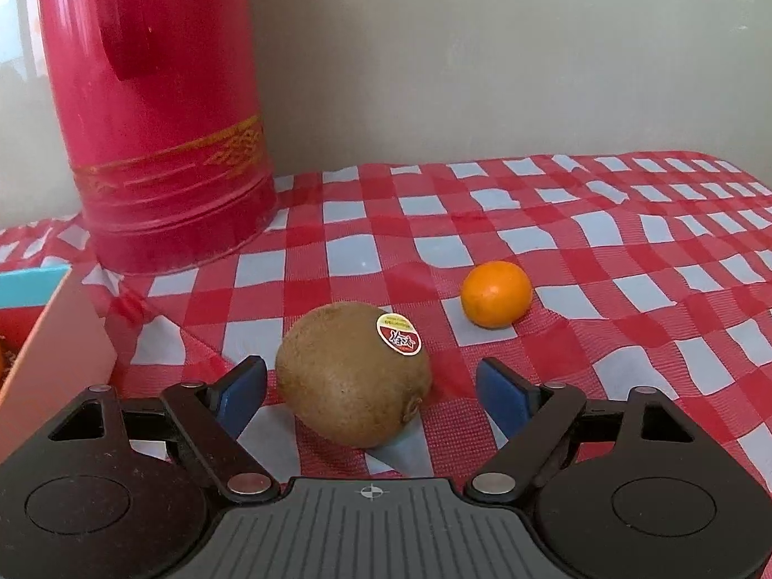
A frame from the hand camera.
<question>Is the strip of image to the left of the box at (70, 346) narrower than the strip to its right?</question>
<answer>yes</answer>
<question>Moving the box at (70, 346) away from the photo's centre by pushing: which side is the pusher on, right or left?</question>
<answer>right</answer>
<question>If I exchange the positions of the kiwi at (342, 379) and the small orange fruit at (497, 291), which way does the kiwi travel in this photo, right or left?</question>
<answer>right</answer>
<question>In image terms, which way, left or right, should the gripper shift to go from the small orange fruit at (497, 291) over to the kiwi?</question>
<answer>left</answer>
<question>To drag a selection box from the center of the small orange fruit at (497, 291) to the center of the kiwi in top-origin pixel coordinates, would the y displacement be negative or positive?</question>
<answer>positive</answer>
